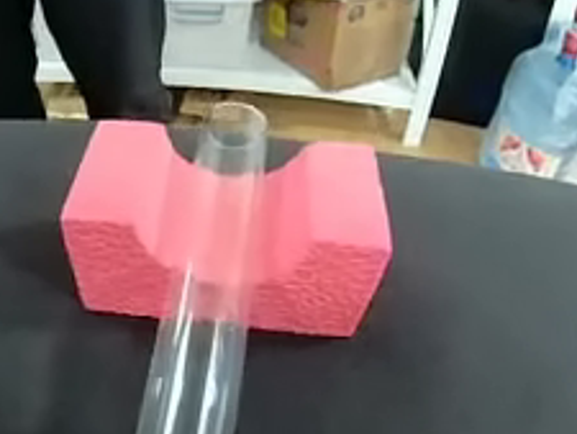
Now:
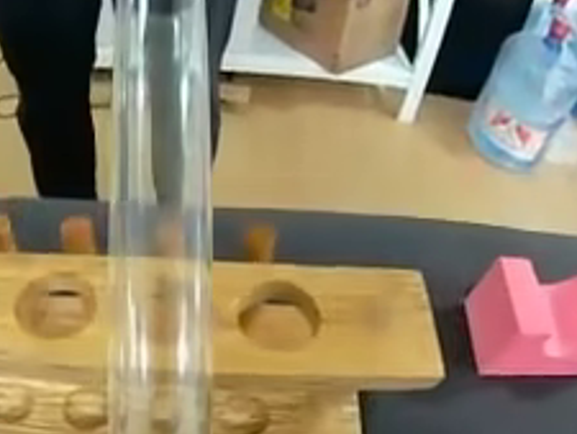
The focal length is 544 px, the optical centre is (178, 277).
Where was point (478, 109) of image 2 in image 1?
[489, 134]
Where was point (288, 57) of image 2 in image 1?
[283, 75]
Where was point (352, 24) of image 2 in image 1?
[344, 37]
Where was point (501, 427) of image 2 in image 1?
[63, 385]
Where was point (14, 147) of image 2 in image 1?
hidden
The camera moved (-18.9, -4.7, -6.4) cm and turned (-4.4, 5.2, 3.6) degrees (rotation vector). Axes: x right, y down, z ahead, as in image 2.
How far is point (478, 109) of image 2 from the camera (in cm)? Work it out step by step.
Match in image 1: (489, 134)
Lens distortion: too large to triangulate
Depth by eye ≈ 142.9 cm
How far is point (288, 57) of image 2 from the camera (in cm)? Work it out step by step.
Match in image 1: (283, 75)
Lens distortion: too large to triangulate
Depth by eye ≈ 138.3 cm
